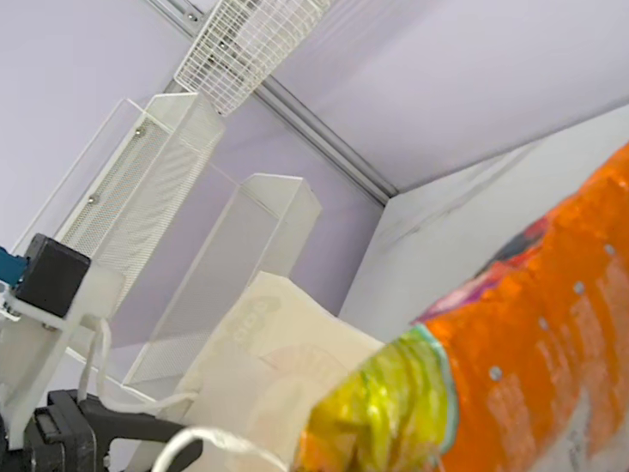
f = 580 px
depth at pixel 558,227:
10.2 cm.
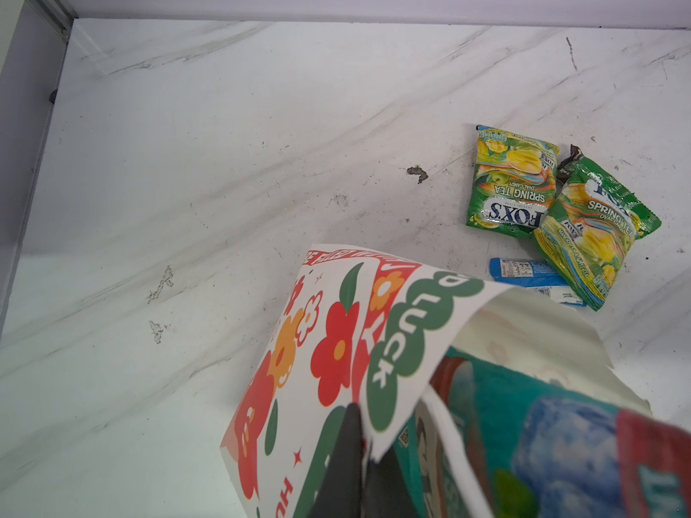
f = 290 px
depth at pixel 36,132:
43.8 cm.
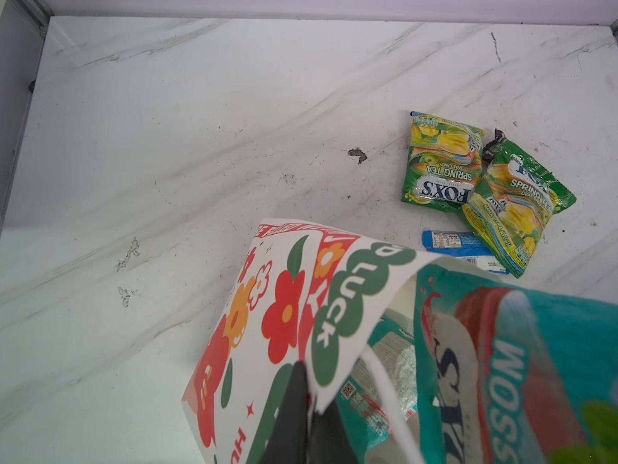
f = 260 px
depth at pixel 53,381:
33.1 cm.
